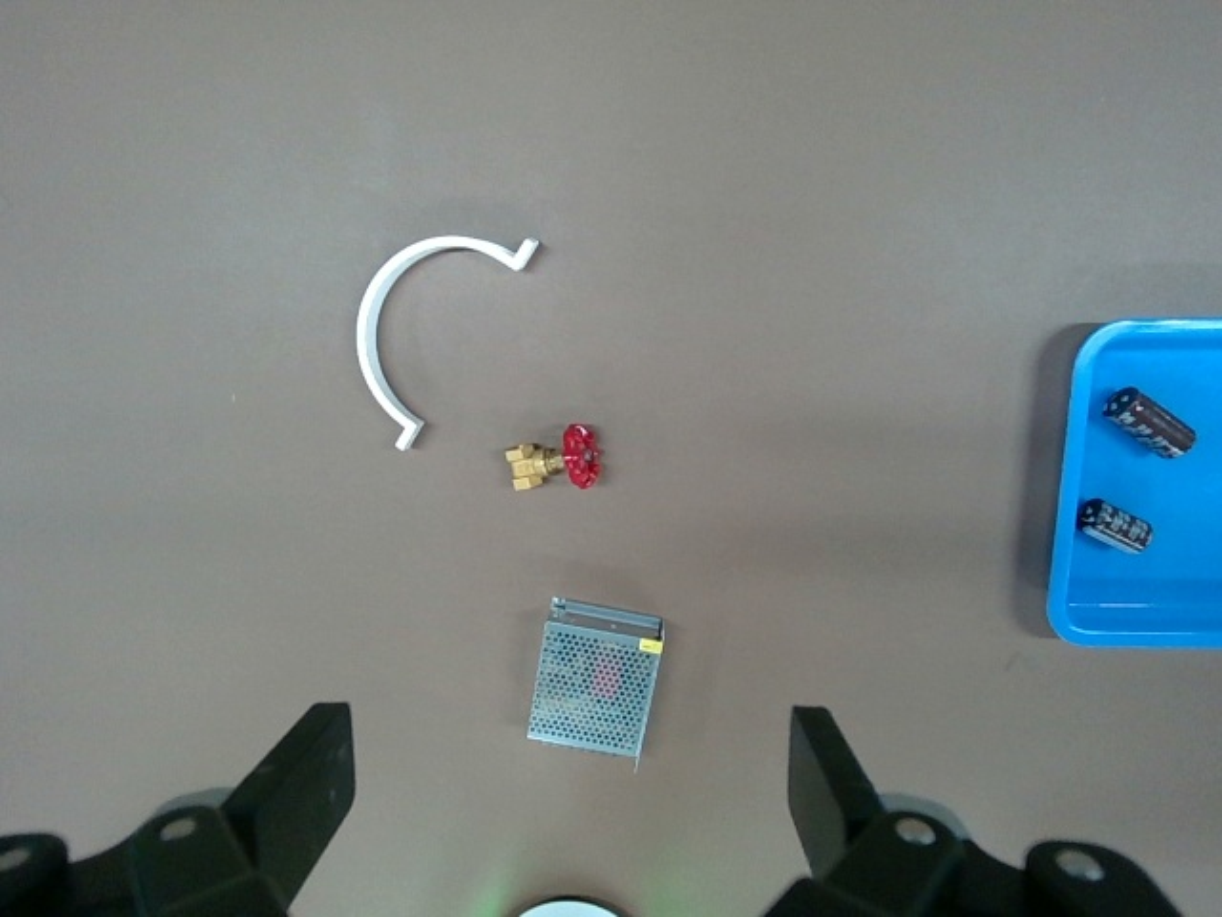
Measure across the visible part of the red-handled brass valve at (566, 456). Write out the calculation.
Actual span ~ 7.6 cm
Opposite edges: (506, 458), (600, 455)
Apparent span = sqrt((600 - 506)**2 + (458 - 455)**2) = 94 px
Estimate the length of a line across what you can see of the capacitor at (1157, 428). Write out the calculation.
Actual span ~ 6.9 cm
Opposite edges: (1111, 396), (1187, 450)
Apparent span = sqrt((1187 - 1111)**2 + (450 - 396)**2) = 93 px
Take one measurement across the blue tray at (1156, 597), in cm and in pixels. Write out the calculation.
Actual span ~ 26.2 cm
Opposite edges: (1135, 321), (1135, 646)
Apparent span = 646 - 321 = 325 px
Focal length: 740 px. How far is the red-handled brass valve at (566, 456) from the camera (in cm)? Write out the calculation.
Depth = focal length * actual span / apparent span = 740 * 7.6 / 94 = 59.8 cm
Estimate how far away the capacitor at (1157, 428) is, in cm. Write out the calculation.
Depth = focal length * actual span / apparent span = 740 * 6.9 / 93 = 54.9 cm
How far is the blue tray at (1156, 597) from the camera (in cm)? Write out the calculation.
Depth = focal length * actual span / apparent span = 740 * 26.2 / 325 = 59.7 cm
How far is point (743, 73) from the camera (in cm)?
56.0
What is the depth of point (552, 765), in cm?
67.6
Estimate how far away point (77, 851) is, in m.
0.715
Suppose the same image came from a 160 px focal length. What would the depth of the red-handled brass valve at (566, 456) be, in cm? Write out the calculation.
Depth = focal length * actual span / apparent span = 160 * 7.6 / 94 = 12.9 cm
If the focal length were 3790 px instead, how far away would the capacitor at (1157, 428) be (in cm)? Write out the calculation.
Depth = focal length * actual span / apparent span = 3790 * 6.9 / 93 = 281.2 cm
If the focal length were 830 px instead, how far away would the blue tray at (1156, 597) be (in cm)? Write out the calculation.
Depth = focal length * actual span / apparent span = 830 * 26.2 / 325 = 66.9 cm
